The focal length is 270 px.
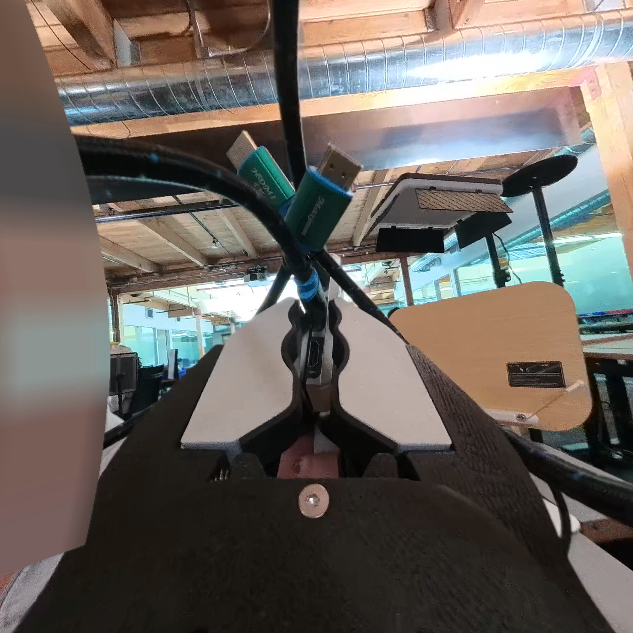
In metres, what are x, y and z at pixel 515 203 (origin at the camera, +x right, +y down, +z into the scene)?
(3.278, -1.869, 4.383)

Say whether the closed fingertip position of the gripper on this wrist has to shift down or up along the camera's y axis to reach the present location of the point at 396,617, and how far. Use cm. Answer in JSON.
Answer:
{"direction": "down", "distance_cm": 5.1}

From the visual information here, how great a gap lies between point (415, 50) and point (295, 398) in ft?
7.620

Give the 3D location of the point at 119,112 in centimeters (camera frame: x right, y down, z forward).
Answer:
(-125.9, -130.3, 169.4)

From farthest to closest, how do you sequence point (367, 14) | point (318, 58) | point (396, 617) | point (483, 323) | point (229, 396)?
point (367, 14) → point (318, 58) → point (483, 323) → point (229, 396) → point (396, 617)

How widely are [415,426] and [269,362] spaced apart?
0.047m

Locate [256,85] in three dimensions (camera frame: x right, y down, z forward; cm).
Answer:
(-37.1, -143.6, 165.4)

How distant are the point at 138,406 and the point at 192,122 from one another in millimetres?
2393

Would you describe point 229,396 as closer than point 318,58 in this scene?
Yes

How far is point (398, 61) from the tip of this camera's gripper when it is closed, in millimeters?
2204

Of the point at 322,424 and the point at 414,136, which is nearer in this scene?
the point at 322,424

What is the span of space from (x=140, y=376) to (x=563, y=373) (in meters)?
2.767

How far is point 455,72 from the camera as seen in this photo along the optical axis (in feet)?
5.578

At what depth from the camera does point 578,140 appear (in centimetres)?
221.5

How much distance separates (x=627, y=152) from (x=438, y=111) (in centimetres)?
140.3

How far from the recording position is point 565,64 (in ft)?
5.733

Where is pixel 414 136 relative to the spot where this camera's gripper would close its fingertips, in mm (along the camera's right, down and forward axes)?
(837, -1528, 2120)

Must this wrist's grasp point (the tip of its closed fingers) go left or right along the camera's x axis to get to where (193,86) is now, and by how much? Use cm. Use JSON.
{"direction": "left", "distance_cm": 75.5}

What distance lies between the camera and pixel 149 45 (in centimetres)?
199.4

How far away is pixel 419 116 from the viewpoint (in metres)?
2.274

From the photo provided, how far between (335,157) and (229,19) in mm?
2851

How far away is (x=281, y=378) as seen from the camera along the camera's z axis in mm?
81

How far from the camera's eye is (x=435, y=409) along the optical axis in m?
0.072

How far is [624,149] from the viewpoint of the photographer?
1.981 meters

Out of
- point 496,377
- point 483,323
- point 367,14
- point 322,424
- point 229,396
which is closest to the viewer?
point 229,396

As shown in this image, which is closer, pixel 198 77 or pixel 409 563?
pixel 409 563

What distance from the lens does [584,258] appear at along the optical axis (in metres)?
3.749
